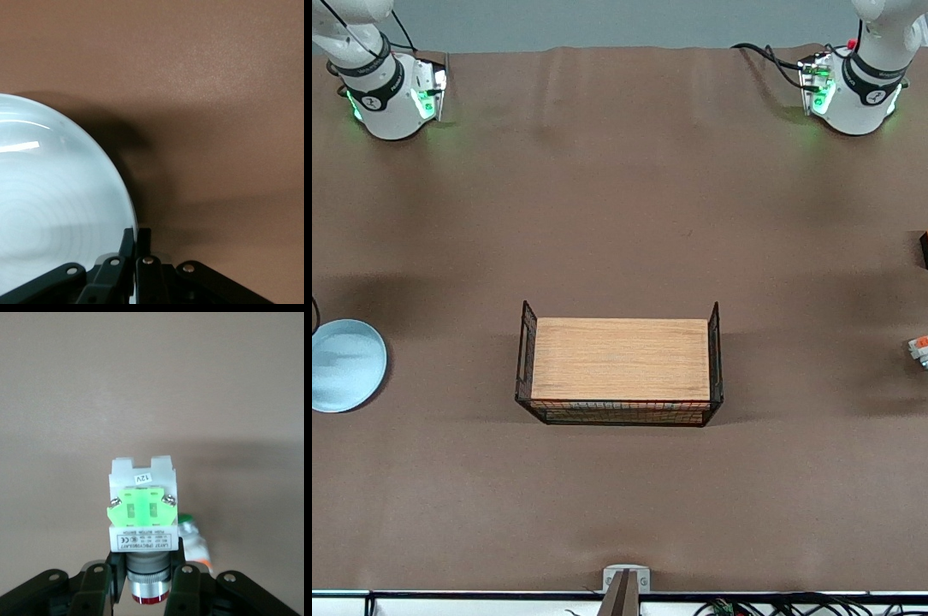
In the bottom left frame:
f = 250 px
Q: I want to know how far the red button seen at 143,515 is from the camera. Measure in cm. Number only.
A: 12.9
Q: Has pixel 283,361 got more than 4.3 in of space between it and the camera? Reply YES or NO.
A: YES
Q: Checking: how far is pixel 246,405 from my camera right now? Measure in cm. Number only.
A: 25.4
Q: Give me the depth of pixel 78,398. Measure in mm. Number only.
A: 270
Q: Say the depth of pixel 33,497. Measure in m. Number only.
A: 0.288
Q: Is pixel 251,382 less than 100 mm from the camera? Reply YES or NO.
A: NO
